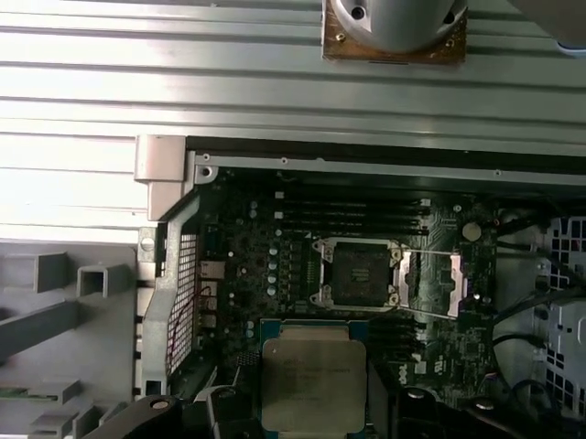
Operator: I'd like the distance from the camera to the surface at column 88, row 67.
(A) 408 mm
(B) 193 mm
Robot: A
Operator: I'd like the distance from the camera to the green circuit board at column 265, row 237.
(A) 1107 mm
(B) 648 mm
(C) 379 mm
Robot: C
Operator: I'd like the distance from the camera to the surface at column 511, row 216.
(A) 395 mm
(B) 685 mm
Robot: A
Operator: I'd like the distance from the camera to the surface at column 322, row 56.
(A) 182 mm
(B) 403 mm
(C) 271 mm
(D) 123 mm
Robot: B
Operator: I'd like the distance from the camera to the surface at column 487, row 161.
(A) 340 mm
(B) 230 mm
Robot: B
